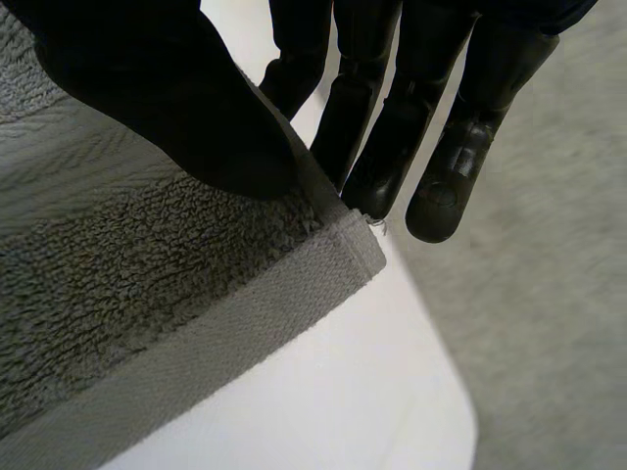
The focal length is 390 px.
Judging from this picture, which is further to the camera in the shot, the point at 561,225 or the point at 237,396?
the point at 561,225

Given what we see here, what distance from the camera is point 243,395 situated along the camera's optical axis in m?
0.337

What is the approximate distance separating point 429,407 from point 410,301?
0.144 m

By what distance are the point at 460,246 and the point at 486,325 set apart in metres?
0.119

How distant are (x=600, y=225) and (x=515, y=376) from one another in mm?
233

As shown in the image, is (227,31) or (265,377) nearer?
(265,377)

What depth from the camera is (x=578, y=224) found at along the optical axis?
0.475 meters

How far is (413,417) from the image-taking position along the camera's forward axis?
0.483 meters

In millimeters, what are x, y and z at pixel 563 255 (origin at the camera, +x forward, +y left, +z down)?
(488, -324, 30)

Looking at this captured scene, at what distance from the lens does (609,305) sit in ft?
1.549

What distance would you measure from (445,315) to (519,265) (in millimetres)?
127

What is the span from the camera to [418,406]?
0.496m

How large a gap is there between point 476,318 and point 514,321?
0.049 m

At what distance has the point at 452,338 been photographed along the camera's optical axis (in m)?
0.575

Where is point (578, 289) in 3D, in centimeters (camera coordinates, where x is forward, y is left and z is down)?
(48.6, -34.1, 7.3)

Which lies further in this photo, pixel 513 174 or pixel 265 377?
pixel 513 174

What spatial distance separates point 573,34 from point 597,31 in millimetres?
22

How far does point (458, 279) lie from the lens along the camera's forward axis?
557 mm

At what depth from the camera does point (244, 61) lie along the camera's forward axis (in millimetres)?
503

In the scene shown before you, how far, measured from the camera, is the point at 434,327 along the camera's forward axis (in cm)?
58.2

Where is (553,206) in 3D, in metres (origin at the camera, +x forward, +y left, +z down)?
(0.486, -0.308, -0.033)
